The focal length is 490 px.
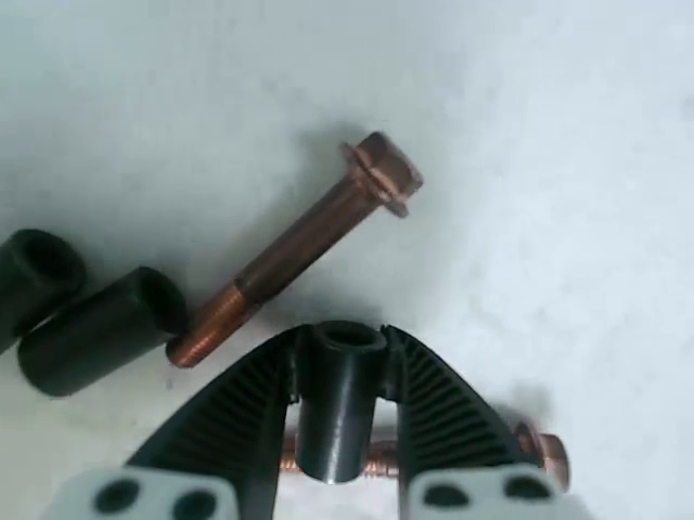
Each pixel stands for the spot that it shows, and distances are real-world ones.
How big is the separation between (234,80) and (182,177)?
0.077 feet

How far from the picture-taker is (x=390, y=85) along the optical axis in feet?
0.34

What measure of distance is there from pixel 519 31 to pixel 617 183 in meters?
0.04

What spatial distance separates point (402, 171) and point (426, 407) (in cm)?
4.8

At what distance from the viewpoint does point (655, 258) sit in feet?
0.39

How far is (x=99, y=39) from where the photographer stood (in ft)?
0.32

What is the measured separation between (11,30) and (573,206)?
124 mm

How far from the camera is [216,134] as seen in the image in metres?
0.10

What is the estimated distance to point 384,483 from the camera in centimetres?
13.7

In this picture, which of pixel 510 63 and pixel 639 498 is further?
pixel 639 498

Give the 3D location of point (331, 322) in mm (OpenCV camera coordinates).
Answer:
(-6, 15, 119)

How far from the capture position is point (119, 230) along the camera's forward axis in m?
0.11

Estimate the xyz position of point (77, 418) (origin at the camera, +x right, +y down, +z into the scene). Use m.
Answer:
(-0.072, 0.041, 0.125)

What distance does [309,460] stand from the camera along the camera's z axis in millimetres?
113

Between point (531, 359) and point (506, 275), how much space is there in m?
0.02

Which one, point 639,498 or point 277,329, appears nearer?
point 277,329

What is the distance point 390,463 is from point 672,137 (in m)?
0.10

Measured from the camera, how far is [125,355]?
0.355ft

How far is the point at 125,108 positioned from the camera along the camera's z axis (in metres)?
0.10

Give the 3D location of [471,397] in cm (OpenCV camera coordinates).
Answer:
(2.3, 2.8, 9.9)

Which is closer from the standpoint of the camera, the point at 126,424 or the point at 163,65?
the point at 163,65
